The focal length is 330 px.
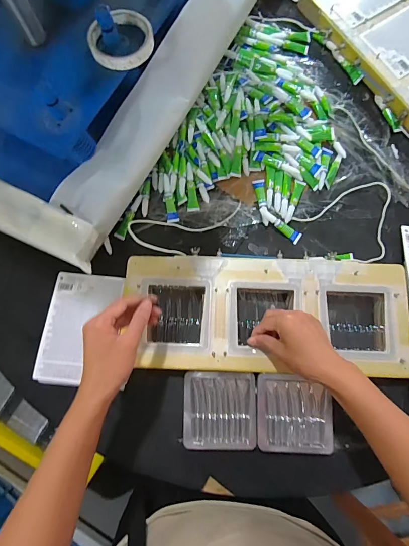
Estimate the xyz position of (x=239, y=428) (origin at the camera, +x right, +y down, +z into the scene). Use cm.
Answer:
(5.2, 22.4, 47.3)

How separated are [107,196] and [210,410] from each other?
0.35 metres

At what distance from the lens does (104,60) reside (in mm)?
462

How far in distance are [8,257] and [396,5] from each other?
81.3cm

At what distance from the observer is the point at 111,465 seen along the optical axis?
2.491 feet

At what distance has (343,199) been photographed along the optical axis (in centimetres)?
56.5

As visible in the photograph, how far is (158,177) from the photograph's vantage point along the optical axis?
22.71 inches

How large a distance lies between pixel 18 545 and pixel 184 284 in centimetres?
33.9

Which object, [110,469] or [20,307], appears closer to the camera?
[20,307]

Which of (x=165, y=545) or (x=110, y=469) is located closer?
(x=165, y=545)

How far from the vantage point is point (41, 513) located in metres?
0.32

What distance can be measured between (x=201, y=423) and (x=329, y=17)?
74.0 centimetres

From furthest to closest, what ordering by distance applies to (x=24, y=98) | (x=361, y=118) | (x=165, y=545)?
1. (x=361, y=118)
2. (x=24, y=98)
3. (x=165, y=545)

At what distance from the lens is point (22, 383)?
529 mm

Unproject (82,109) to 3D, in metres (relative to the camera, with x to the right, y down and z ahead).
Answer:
(-0.168, -0.225, 0.457)

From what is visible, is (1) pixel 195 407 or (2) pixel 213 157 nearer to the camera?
(1) pixel 195 407

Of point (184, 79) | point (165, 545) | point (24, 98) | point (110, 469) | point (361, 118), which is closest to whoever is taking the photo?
point (165, 545)

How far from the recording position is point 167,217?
0.57 m

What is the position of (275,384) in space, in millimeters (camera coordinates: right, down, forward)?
(104, 163, 478)

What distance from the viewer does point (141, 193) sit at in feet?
1.86

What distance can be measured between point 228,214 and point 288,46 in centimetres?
36.7

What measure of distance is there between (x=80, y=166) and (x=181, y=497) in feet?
1.67

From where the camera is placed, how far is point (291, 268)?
1.649 feet
